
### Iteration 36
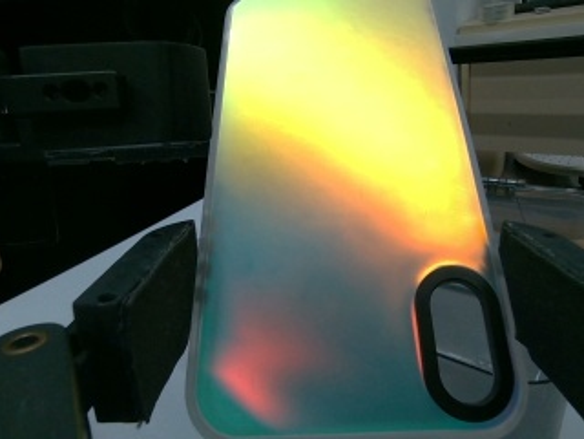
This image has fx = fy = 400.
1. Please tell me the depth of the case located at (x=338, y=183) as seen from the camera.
The photo places the case located at (x=338, y=183) at a depth of 10 centimeters.
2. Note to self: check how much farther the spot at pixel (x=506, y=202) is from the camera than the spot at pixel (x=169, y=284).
The offset in depth of the spot at pixel (x=506, y=202) relative to the spot at pixel (x=169, y=284) is 20 centimeters.
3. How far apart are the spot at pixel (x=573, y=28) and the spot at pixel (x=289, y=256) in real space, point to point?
The distance from the spot at pixel (x=573, y=28) to the spot at pixel (x=289, y=256) is 128 centimeters.

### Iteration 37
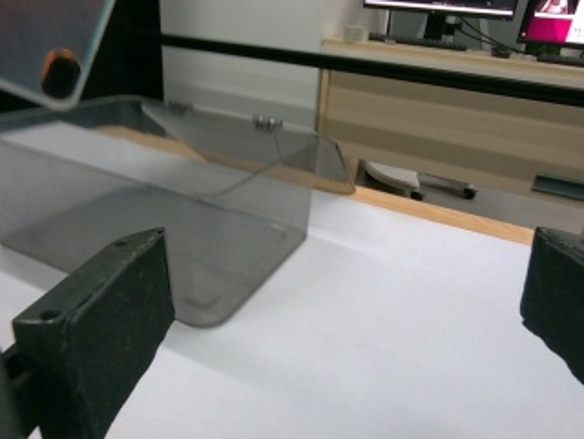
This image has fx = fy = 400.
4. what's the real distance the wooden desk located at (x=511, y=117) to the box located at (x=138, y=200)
The estimated distance from the box located at (x=138, y=200) to the wooden desk located at (x=511, y=117) is 130 centimeters.
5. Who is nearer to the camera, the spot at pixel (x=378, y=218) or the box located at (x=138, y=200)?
In this photo, of the spot at pixel (x=378, y=218) and the box located at (x=138, y=200), the one closer to the camera is the box located at (x=138, y=200).
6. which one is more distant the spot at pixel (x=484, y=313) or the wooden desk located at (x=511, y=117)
Comparing the wooden desk located at (x=511, y=117) and the spot at pixel (x=484, y=313), the more distant object is the wooden desk located at (x=511, y=117).
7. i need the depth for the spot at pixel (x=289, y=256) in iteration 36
The spot at pixel (x=289, y=256) in iteration 36 sits 9 centimeters from the camera.
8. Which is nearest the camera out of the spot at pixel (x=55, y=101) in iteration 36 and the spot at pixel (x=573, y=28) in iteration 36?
Comparing the spot at pixel (x=55, y=101) in iteration 36 and the spot at pixel (x=573, y=28) in iteration 36, the smaller distance from the camera belongs to the spot at pixel (x=55, y=101) in iteration 36.

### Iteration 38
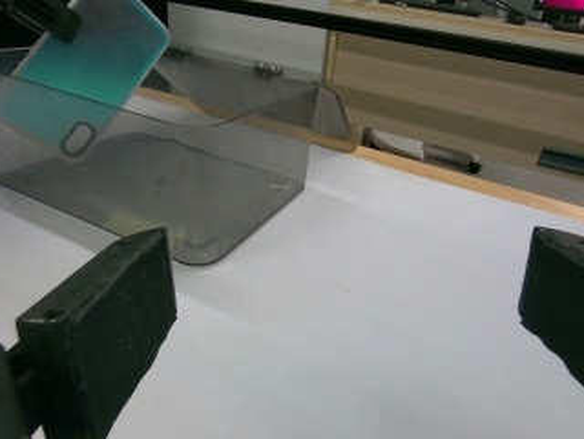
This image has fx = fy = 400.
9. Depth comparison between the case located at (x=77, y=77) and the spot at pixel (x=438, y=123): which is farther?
Measured from the camera, the farther of the case located at (x=77, y=77) and the spot at pixel (x=438, y=123) is the spot at pixel (x=438, y=123).
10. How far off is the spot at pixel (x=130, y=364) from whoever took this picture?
The z-distance from the camera to the spot at pixel (x=130, y=364) is 8 centimeters.
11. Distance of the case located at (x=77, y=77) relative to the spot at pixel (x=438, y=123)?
The spot at pixel (x=438, y=123) and the case located at (x=77, y=77) are 128 centimeters apart.
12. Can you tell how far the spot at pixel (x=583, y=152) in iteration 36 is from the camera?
In camera coordinates, the spot at pixel (x=583, y=152) in iteration 36 has a depth of 118 centimeters.
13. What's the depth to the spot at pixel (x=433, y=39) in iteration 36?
The scene depth at the spot at pixel (x=433, y=39) in iteration 36 is 13 centimeters.
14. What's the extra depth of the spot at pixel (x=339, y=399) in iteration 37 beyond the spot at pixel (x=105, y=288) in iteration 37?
With the spot at pixel (x=105, y=288) in iteration 37 set to zero depth, the spot at pixel (x=339, y=399) in iteration 37 sits at 15 centimeters.
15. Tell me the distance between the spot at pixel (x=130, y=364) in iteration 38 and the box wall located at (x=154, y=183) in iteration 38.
The direct distance between the spot at pixel (x=130, y=364) in iteration 38 and the box wall located at (x=154, y=183) in iteration 38 works out to 18 centimeters.
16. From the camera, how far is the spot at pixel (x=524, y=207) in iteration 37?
The photo places the spot at pixel (x=524, y=207) in iteration 37 at a depth of 197 centimeters.
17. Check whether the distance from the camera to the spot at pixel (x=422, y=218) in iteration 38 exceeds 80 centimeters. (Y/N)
N.
